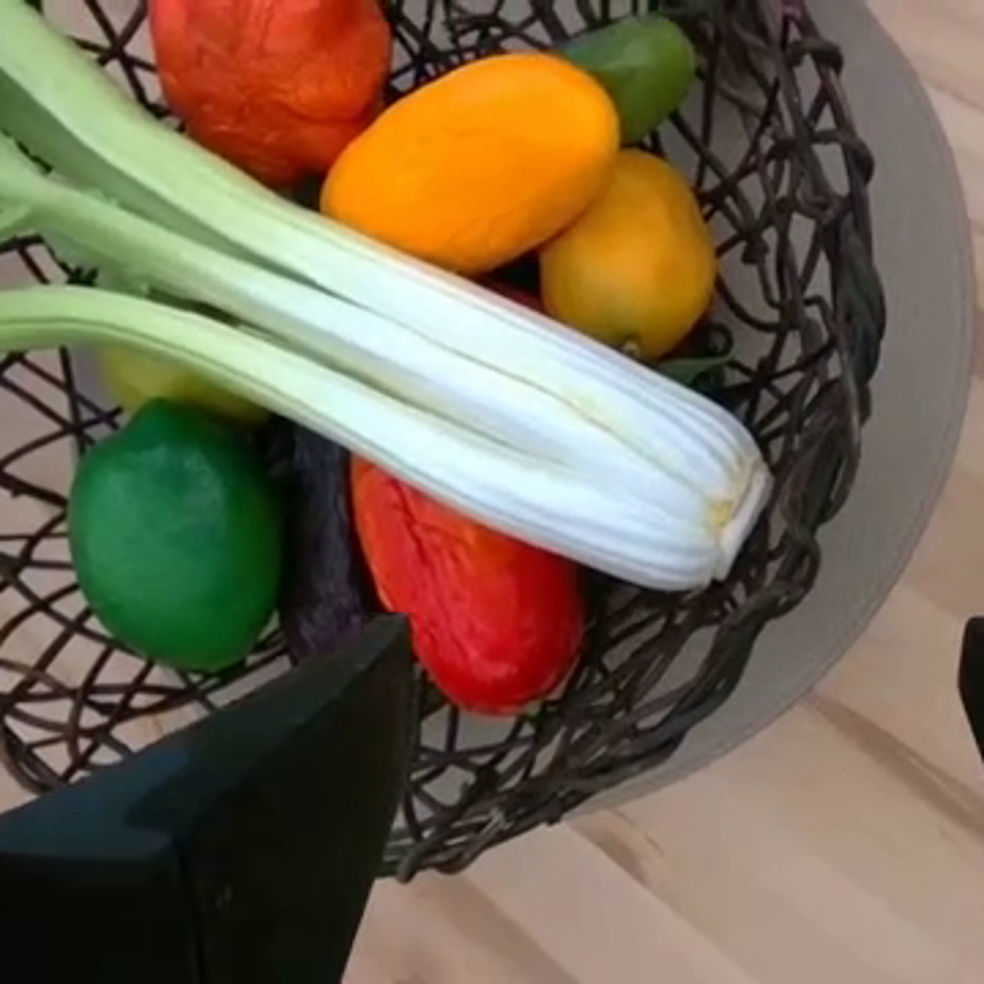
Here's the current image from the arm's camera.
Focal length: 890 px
Which side of the green-white leek is the green pepper seen at (176,534) not on, left or right? Answer in JSON. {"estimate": "right"}
Which way should the camera pan to bring the green pepper seen at (176,534) to the middle of the frame: left or right? Answer in JSON. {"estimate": "left"}
